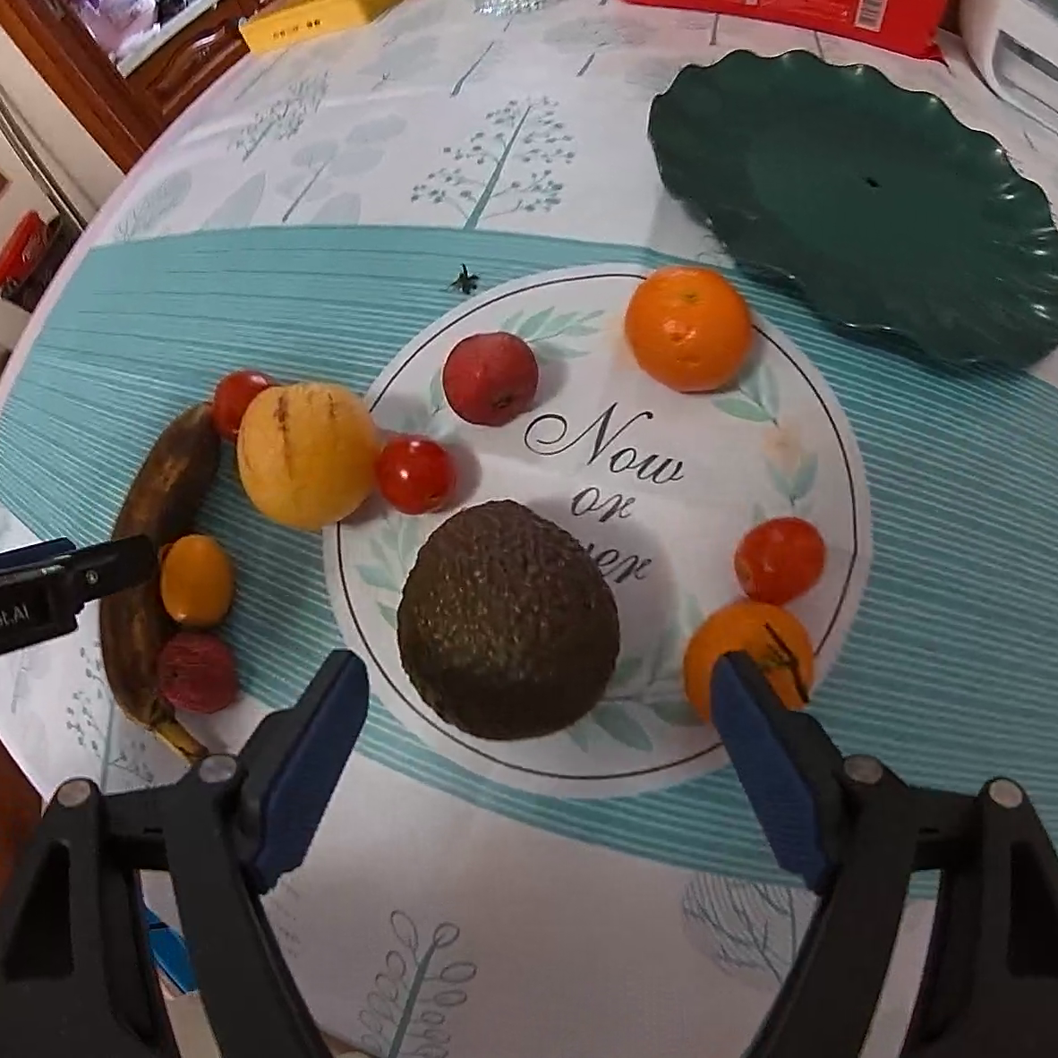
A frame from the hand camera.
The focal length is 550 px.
What would you say the width of the avocado is?
A. 5.9cm
B. 3.1cm
A.
Tell me the distance from the camera to the avocado.
A. 56.5cm
B. 119.1cm
C. 26.8cm
D. 12.7cm
D.
Where along the depth axis is the browned banana, counting from the camera?
A. 9.1cm
B. 19.1cm
B.
